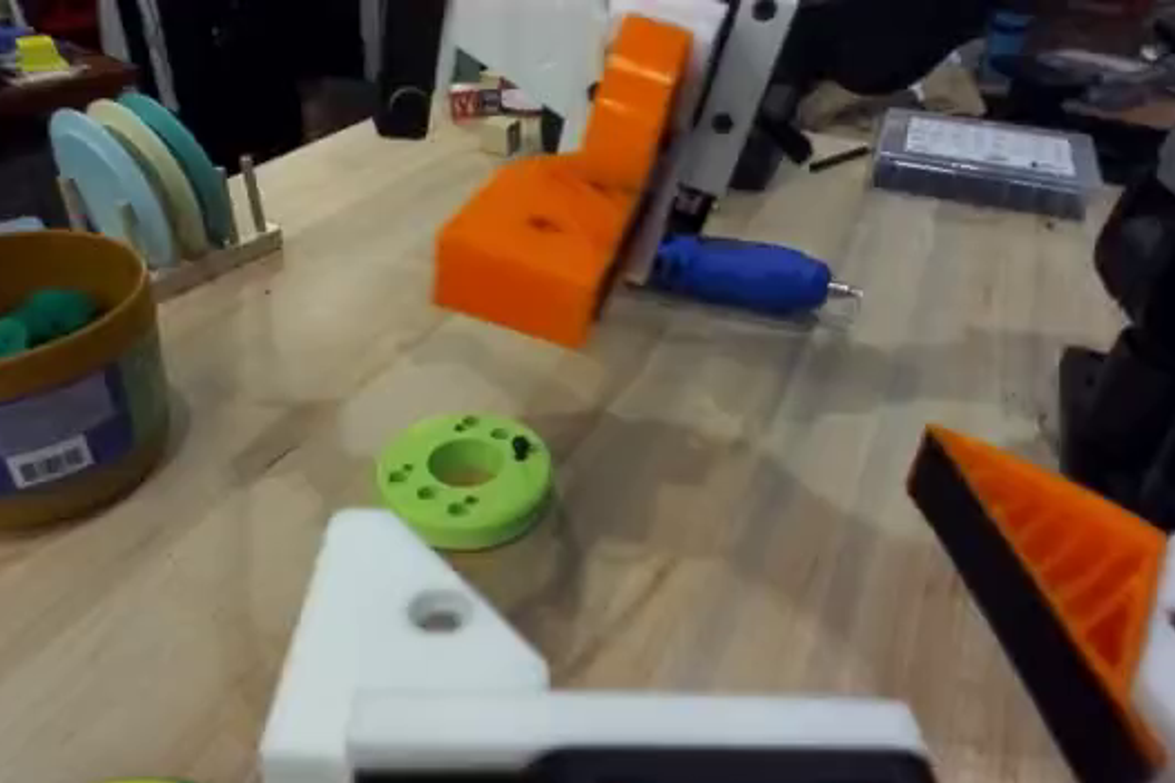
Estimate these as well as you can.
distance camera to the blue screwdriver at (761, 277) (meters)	0.56
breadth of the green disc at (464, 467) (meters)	0.09
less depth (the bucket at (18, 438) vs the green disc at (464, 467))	bucket
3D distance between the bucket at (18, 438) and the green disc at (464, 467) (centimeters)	20
